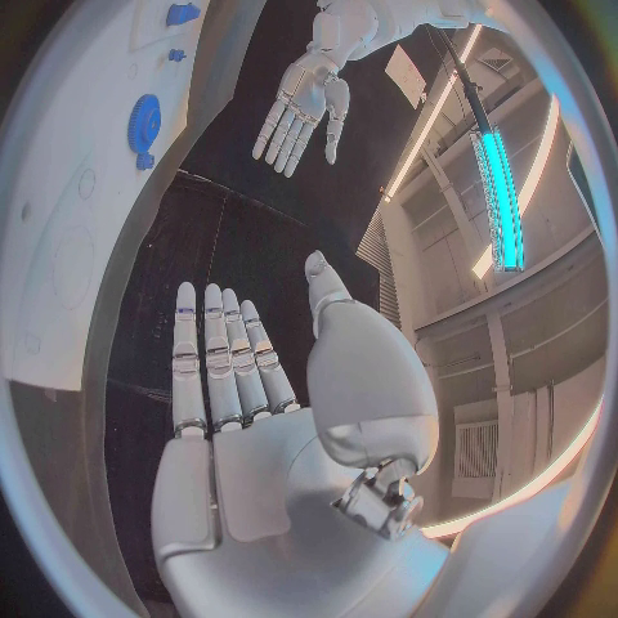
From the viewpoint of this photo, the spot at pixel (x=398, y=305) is 175.4 centimetres away.
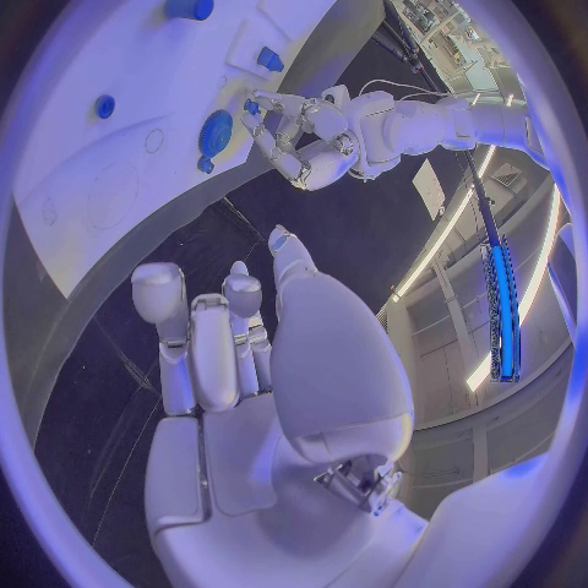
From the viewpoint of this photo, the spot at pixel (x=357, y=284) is 106.3 centimetres away.
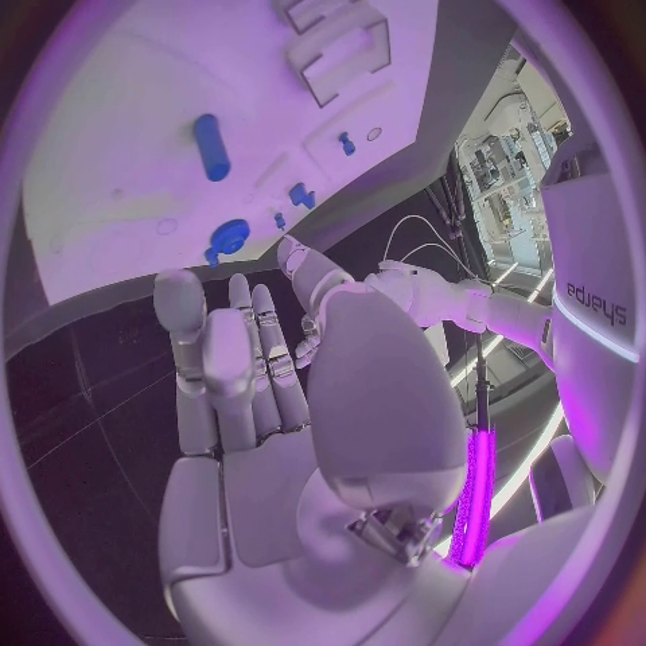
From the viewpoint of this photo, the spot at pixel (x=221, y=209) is 18.6 centimetres away.
